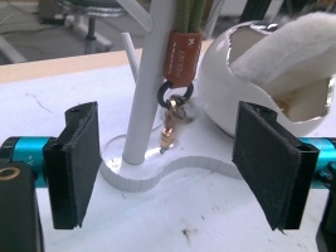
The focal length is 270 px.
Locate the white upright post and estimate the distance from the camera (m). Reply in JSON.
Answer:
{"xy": [147, 88], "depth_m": 0.194}

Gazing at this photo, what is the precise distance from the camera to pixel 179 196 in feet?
0.79

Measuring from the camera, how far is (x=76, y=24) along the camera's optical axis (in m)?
1.85

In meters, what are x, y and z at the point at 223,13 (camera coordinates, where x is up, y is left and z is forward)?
(0.970, -0.471, 2.371)

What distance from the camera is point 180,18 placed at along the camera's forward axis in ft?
0.53

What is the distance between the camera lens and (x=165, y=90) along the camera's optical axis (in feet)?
0.62

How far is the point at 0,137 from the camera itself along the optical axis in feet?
0.78

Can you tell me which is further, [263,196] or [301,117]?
[301,117]

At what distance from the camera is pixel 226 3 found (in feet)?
7.63

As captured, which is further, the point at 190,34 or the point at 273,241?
the point at 273,241

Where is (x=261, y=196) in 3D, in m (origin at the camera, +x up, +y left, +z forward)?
(-0.023, -0.031, 0.094)

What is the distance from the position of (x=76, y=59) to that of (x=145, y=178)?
0.26 m

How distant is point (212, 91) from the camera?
0.880ft

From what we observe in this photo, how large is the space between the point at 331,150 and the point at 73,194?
7.8 centimetres

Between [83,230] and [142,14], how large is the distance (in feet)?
0.50

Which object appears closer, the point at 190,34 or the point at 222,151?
the point at 190,34

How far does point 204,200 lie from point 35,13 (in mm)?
2183

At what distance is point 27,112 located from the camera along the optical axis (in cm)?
27.0
